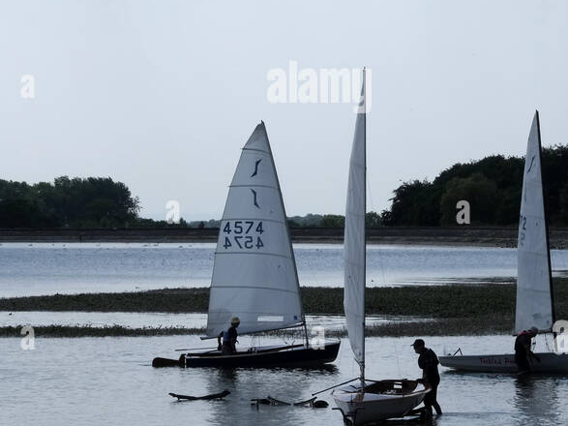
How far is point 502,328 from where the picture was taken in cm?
5332

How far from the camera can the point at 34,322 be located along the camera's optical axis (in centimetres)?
6348

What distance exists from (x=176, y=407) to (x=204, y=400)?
1.56 meters

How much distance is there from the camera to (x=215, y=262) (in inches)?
1694

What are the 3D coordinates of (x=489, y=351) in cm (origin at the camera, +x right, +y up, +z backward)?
(703, -475, -4567)

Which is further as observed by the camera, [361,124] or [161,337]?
[161,337]

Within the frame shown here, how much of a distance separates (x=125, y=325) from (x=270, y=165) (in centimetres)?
1882

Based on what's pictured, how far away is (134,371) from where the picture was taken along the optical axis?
42.3 meters

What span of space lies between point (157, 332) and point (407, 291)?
83.5 ft

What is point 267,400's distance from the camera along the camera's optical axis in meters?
34.3

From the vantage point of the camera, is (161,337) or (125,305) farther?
(125,305)

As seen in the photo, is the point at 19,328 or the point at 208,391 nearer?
the point at 208,391

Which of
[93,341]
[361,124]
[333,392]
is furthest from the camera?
[93,341]

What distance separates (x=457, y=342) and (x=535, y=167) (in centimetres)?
954

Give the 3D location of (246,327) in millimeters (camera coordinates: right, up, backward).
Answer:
(-1232, -3751, -43918)

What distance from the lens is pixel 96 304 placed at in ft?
242

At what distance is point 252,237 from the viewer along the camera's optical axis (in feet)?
143

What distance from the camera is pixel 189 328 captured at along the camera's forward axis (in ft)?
191

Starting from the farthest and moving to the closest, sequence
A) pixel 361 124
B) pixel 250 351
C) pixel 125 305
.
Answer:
pixel 125 305 > pixel 250 351 > pixel 361 124

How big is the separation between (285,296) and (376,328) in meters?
11.5

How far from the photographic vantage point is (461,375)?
38448mm

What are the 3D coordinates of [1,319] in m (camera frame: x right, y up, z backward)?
(-13.88, -5.23, -66.14)

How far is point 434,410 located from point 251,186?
14566 mm
